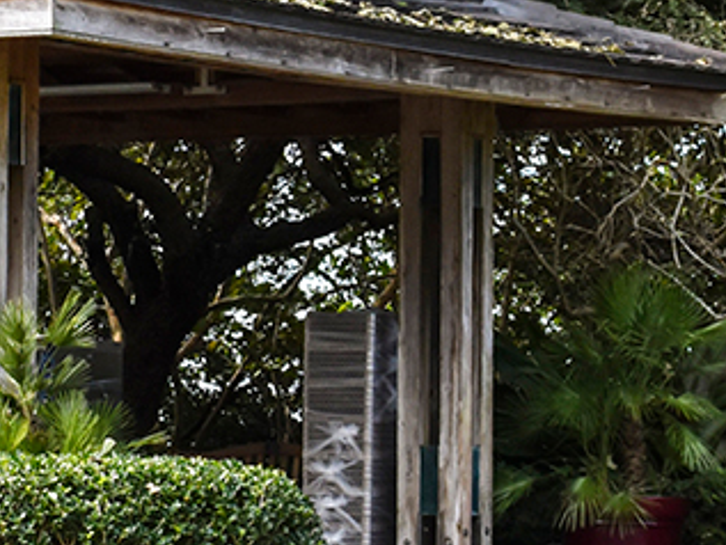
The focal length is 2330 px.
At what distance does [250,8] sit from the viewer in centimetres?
1155

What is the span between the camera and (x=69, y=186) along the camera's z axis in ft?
71.0

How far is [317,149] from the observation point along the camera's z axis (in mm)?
19406

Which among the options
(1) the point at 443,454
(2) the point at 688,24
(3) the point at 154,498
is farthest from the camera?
(2) the point at 688,24

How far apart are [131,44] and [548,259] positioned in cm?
767

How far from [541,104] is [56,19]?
362 centimetres

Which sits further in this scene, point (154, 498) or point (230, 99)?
point (230, 99)

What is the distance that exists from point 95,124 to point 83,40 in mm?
5888

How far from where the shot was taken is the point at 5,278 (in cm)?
1154

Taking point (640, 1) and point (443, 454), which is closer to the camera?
point (443, 454)

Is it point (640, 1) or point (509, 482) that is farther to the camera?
point (640, 1)

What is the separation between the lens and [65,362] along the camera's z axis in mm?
11210

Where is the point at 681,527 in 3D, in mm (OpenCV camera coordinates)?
(1919, 1544, 14407)

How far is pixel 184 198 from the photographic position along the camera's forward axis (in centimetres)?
2132

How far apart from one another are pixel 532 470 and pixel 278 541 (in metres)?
4.32

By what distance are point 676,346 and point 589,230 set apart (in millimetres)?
3888

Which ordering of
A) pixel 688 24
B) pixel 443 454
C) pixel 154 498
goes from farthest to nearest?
pixel 688 24
pixel 443 454
pixel 154 498

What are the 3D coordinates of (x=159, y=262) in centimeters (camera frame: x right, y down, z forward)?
(-180, -9, 2062)

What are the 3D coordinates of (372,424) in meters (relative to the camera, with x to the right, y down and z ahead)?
(0.05, 0.90, 13.91)

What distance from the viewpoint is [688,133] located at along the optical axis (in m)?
17.8

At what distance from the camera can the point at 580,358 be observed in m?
14.5

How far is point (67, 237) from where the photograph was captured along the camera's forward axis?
69.2 ft

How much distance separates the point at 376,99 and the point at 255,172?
15.4ft
